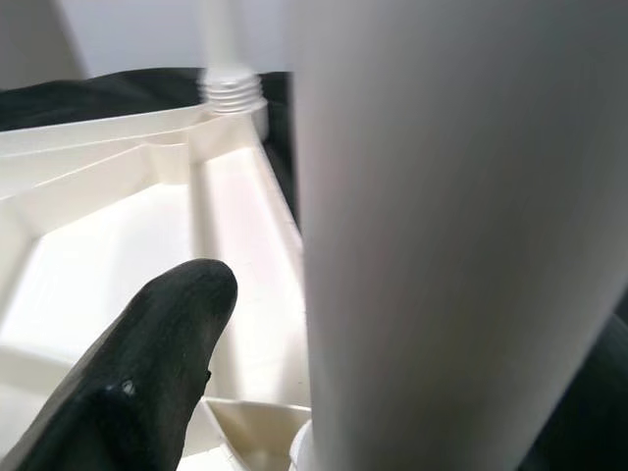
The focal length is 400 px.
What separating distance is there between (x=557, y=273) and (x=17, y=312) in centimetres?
25.1

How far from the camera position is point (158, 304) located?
0.222 ft

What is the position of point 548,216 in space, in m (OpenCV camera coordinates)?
(0.036, -0.002, 0.061)

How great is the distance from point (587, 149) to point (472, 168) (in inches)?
0.63

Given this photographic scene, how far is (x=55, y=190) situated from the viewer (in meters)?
0.276

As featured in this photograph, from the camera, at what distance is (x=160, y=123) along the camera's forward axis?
1.100 ft

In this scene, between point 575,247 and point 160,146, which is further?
point 160,146

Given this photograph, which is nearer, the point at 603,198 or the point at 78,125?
the point at 603,198

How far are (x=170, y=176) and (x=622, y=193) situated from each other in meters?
0.302

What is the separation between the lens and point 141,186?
1.015 feet

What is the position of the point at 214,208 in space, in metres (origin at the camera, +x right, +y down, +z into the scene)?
(-0.067, -0.016, 0.270)

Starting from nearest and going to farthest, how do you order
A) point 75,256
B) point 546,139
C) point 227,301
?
point 546,139 → point 227,301 → point 75,256

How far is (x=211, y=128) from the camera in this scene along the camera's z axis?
32.9 cm

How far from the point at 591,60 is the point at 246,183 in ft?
0.839

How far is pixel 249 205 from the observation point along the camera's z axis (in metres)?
0.270

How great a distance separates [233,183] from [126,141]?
10.4 centimetres

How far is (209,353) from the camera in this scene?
0.075 meters

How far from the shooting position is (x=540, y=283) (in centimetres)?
6.5

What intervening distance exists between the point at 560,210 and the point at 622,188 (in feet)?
0.043

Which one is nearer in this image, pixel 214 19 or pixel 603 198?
pixel 603 198

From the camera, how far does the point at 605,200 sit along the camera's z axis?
0.062 meters

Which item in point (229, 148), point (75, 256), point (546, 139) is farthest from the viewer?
point (229, 148)

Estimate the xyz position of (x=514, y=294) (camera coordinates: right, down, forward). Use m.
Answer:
(0.033, 0.010, 0.065)
